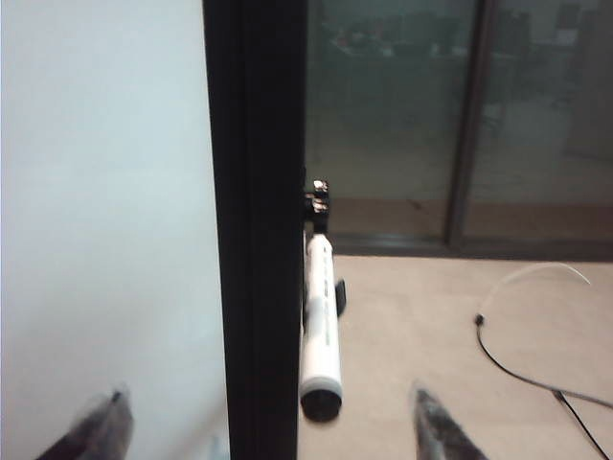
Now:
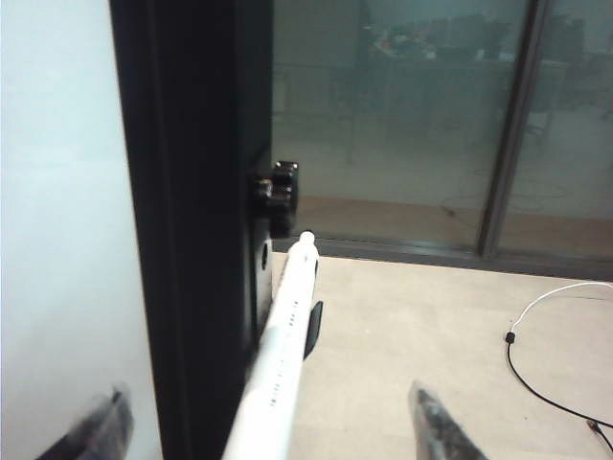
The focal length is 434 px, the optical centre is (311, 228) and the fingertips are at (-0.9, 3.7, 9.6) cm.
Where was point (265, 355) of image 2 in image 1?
[316, 315]
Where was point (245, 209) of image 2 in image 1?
[302, 216]
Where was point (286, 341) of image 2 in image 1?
[326, 307]
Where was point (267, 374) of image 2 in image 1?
[320, 326]
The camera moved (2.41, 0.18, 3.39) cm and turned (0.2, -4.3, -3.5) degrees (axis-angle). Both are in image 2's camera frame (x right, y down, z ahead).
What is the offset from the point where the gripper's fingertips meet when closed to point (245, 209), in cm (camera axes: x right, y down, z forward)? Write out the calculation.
In image 1: (302, 216)
Lens distortion: small
Corrected for the turn = (302, 216) rotated by (-0.2, 4.3, 3.5) degrees = (335, 218)
Parallax in x = 335 - 245 = 90 px
Pixels from centre = 335 - 311 = 24 px
Depth = (focal length × move right - pixels from centre × move ahead) / parallax = (434 × 2.41 - 24 × 3.39) / 90 = (1045.94 - 81.36) / 90 = 964.58 / 90 = 10.7 cm
Right of the camera = (x - centre x) × depth / focal length = (245 - 311) × 10.7 / 434 = -1.6 cm
Down from the camera = (y - centre y) × depth / focal length = (209 - 228) × 10.7 / 434 = -0.5 cm
Offset = (right, down, depth) - fingertips = (-1.6, -0.5, 10.7) - (-0.9, 3.7, 9.6) = (-0.7, -4.2, 1.1) cm
If I closed now, would that point be between the fingertips? no
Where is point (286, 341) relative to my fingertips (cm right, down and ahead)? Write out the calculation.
In image 1: (326, 307)
Lens distortion: small
Corrected for the turn = (326, 307) rotated by (-0.2, 4.3, 3.5) degrees = (354, 311)
Parallax in x = 354 - 286 = 68 px
Pixels from centre = 354 - 311 = 43 px
Depth = (focal length × move right - pixels from centre × move ahead) / parallax = (434 × 2.41 - 43 × 3.39) / 68 = (1045.94 - 145.77) / 68 = 900.17 / 68 = 13.2 cm
Right of the camera = (x - centre x) × depth / focal length = (286 - 311) × 13.2 / 434 = -0.8 cm
Down from the camera = (y - centre y) × depth / focal length = (341 - 228) × 13.2 / 434 = 3.4 cm
Offset = (right, down, depth) - fingertips = (-0.8, 3.4, 13.2) - (-0.9, 3.7, 9.6) = (0.1, -0.3, 3.6) cm
If I closed now, would that point be between the fingertips? no
